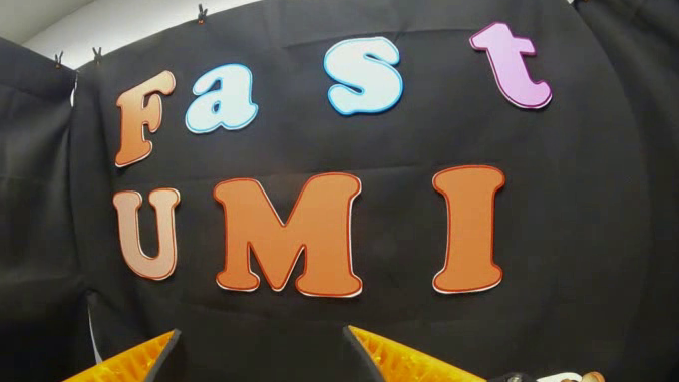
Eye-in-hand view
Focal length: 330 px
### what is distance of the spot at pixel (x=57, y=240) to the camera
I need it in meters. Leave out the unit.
0.774

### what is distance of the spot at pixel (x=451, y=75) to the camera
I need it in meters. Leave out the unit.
0.710

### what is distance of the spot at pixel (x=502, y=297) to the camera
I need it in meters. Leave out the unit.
0.629

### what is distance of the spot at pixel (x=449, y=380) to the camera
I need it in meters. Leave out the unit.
0.096

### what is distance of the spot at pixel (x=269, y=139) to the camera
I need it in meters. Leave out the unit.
0.763

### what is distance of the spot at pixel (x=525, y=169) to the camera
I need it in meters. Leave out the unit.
0.655

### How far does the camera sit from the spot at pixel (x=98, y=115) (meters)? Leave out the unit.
0.897

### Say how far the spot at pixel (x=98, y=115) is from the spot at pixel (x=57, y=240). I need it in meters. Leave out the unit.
0.548

